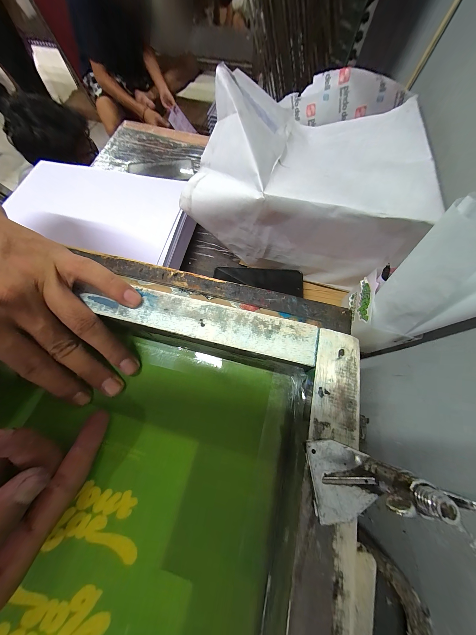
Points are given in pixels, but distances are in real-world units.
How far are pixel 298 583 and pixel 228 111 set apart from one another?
0.444 m

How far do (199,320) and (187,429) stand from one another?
0.289ft

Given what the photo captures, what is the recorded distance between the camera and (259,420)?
160 mm

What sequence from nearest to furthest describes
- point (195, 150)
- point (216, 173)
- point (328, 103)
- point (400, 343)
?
1. point (400, 343)
2. point (216, 173)
3. point (328, 103)
4. point (195, 150)

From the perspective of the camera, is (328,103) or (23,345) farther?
(328,103)

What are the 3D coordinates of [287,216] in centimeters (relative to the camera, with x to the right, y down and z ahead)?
(6.7, -13.7, 27.4)

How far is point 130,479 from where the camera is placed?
149mm

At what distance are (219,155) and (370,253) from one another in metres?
0.268

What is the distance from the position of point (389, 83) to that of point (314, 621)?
2.129ft

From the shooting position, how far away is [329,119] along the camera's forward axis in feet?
1.354

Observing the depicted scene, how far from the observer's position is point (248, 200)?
277 mm

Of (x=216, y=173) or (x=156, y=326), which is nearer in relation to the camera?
(x=156, y=326)

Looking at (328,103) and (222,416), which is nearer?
(222,416)

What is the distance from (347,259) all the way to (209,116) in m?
1.630

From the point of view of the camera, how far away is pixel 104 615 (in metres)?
0.124

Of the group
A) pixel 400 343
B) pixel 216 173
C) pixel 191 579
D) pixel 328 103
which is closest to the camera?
pixel 191 579

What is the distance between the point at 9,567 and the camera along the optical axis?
111 mm

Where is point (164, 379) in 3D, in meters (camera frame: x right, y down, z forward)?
(-0.063, 0.053, 0.175)

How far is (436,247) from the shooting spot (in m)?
0.174

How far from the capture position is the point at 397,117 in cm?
34.3

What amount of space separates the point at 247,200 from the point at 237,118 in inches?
4.14

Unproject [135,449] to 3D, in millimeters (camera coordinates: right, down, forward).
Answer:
(-79, 102, 157)

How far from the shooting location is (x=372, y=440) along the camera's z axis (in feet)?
0.945
